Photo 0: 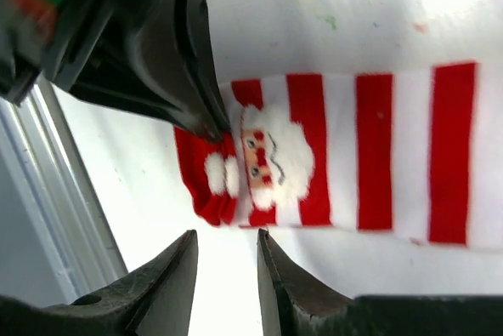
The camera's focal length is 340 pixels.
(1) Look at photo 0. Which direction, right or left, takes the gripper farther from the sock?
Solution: Left
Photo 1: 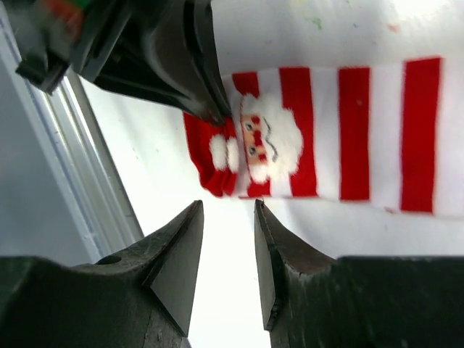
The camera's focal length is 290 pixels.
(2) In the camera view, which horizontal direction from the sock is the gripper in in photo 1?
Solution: Left
